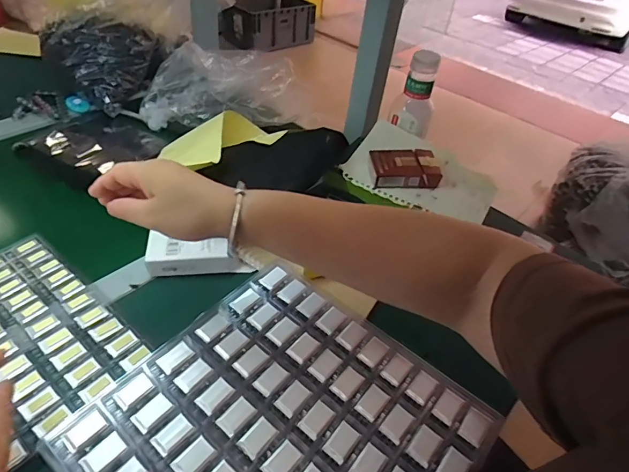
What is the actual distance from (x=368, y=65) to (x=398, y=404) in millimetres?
483

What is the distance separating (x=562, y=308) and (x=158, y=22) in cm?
91.3

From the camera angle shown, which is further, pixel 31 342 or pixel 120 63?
pixel 120 63

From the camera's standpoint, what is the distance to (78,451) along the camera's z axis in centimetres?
31.5

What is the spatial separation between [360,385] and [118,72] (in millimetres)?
707

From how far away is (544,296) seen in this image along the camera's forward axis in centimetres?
26.7

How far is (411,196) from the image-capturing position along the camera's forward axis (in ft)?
1.77

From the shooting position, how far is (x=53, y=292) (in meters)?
0.47

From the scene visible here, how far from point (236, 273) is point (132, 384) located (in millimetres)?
204

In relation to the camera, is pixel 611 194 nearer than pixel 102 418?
No

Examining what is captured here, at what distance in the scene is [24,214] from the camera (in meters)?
0.61

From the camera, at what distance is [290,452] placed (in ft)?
1.08

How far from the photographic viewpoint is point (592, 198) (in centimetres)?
142.6

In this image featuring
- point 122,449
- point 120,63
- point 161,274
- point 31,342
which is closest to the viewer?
point 122,449

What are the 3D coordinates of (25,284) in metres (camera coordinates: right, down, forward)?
(-0.335, 0.056, 0.483)

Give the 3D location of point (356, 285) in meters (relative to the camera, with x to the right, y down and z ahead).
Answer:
(0.038, 0.044, 0.368)

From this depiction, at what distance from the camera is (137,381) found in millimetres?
358

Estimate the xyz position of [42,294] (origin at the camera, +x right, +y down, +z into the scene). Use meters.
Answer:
(-0.309, 0.066, 0.472)

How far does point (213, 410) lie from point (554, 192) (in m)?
1.54

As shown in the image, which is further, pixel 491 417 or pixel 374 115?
pixel 374 115

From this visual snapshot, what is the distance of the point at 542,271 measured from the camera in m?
0.28

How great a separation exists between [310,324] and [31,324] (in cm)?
29.9

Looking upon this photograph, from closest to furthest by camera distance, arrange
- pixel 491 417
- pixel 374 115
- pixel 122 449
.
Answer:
pixel 122 449 < pixel 491 417 < pixel 374 115
